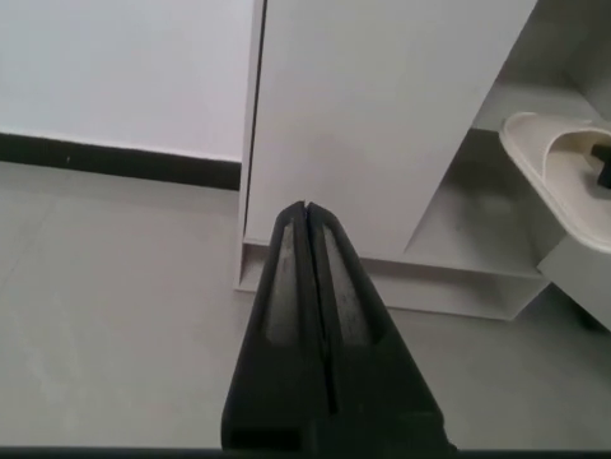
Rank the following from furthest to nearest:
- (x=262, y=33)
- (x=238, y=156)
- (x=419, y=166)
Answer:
(x=238, y=156) > (x=419, y=166) > (x=262, y=33)

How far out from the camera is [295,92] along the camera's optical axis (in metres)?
0.368

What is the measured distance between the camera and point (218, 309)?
0.573 meters

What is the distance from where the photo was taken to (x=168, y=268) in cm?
59.6

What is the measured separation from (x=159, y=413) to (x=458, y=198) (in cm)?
49.6

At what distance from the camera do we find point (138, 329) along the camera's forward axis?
0.532 metres

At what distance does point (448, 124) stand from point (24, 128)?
62.8 cm

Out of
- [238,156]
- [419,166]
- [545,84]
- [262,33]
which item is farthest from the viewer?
[238,156]

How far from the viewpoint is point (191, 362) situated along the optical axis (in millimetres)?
518

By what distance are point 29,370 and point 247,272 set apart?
29.8 centimetres

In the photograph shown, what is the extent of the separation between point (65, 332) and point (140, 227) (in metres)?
0.188

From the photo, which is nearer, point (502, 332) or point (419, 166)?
point (419, 166)

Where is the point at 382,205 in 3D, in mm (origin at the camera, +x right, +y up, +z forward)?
(84, 26, 472)

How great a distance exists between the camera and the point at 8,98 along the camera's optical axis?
1.962 ft

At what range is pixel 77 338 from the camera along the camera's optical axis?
50.9 cm

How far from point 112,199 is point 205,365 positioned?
31.7 centimetres

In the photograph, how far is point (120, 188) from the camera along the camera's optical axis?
665 millimetres

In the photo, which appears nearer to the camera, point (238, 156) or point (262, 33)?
point (262, 33)

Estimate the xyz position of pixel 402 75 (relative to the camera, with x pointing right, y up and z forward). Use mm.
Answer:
(81, 130, 363)

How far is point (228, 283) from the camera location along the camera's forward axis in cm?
60.0

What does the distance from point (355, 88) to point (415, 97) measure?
5.4 centimetres

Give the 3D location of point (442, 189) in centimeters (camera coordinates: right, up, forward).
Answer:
(19.9, 5.9, 63.3)

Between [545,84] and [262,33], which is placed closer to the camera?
[262,33]
